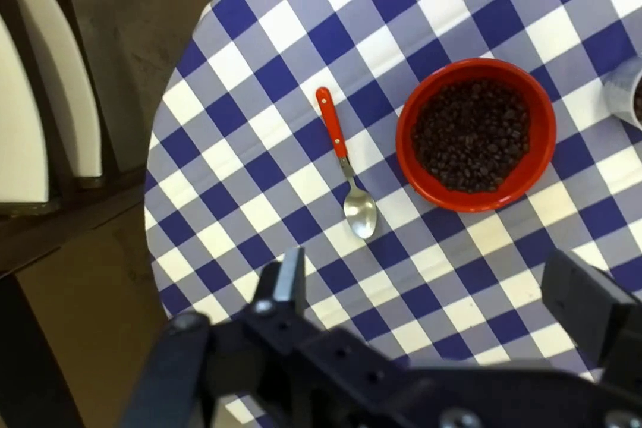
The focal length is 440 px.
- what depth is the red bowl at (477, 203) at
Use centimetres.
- The camera is 49 cm from the red bowl at (477, 203).
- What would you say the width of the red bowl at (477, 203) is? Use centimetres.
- 16 cm wide.
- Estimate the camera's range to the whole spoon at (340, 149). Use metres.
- Approximately 0.54 m.
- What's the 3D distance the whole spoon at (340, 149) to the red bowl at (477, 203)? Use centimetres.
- Best guess: 17 cm.
